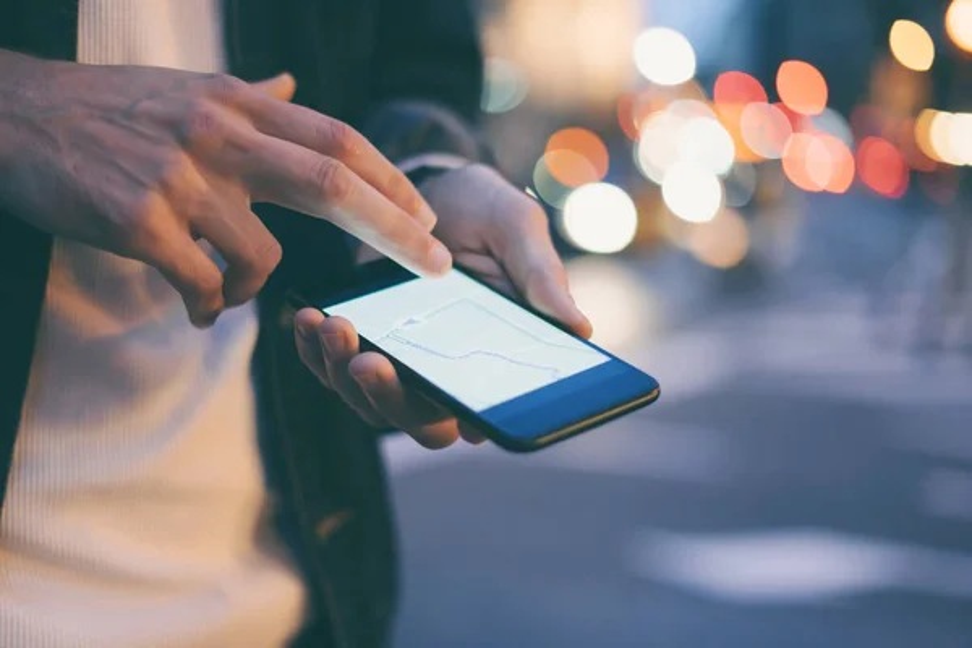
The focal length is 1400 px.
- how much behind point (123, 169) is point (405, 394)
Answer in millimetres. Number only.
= 77
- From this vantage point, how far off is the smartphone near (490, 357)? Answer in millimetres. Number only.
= 480
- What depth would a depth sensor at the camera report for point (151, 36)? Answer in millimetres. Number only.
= 440
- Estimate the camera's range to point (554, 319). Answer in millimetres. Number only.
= 492
